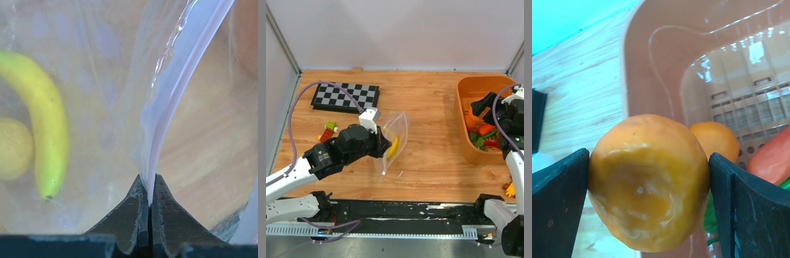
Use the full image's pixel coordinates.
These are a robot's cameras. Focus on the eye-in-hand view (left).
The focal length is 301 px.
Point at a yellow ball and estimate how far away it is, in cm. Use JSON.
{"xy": [1, 148], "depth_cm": 33.4}
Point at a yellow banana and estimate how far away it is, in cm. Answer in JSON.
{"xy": [37, 109], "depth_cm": 35.2}
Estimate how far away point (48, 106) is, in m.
0.356
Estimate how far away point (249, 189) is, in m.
0.460
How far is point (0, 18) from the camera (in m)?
0.360
